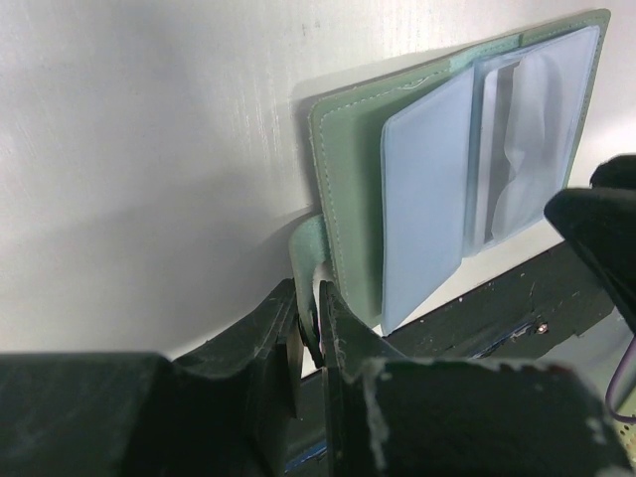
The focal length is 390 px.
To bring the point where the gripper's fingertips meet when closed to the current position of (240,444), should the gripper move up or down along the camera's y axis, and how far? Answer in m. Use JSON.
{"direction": "down", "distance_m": 0.017}

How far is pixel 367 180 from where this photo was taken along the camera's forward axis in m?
0.135

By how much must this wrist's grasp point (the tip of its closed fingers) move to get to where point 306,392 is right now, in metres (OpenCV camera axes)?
(-0.003, 0.060, 0.048)

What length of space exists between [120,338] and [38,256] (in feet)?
0.127

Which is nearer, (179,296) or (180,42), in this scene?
(180,42)

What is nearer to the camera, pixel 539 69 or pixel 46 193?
pixel 46 193

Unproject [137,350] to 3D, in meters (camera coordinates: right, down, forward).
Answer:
(-0.064, 0.038, 0.135)

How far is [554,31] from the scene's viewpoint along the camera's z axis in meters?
0.158

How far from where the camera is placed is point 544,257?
0.260 m

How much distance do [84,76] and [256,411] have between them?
0.282ft

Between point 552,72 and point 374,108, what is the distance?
89 millimetres

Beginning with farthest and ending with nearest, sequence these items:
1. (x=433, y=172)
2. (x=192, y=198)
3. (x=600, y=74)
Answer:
(x=600, y=74) > (x=433, y=172) > (x=192, y=198)

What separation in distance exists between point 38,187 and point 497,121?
159 millimetres

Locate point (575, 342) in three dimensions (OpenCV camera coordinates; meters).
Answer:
(0.245, 0.097, 0.372)

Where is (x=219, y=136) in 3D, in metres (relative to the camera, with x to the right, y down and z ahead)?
(-0.030, -0.031, 0.114)

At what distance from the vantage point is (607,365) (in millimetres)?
477

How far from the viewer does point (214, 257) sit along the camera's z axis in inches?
5.22

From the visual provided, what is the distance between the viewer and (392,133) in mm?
127

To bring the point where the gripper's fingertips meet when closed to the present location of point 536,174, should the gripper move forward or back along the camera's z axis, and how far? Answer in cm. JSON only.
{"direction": "forward", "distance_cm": 3.7}

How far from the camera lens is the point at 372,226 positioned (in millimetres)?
144

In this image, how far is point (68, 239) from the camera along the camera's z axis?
0.107m

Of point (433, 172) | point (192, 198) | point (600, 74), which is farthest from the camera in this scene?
point (600, 74)

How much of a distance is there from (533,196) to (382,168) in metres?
0.107

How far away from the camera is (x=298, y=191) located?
0.136m

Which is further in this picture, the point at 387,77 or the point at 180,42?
the point at 387,77

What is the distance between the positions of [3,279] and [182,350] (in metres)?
0.061

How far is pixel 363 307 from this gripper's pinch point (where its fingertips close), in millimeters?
27
